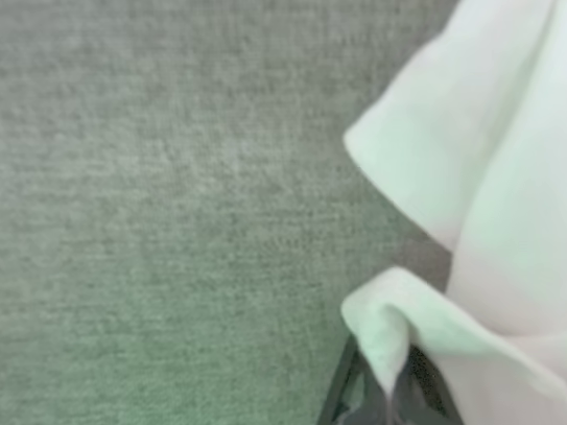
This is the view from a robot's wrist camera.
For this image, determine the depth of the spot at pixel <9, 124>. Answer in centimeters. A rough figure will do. 9
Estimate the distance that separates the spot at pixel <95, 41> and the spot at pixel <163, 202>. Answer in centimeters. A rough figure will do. 3
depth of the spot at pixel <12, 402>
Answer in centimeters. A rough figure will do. 10
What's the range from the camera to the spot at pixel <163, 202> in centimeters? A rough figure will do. 9
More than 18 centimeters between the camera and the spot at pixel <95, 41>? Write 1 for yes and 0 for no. 0
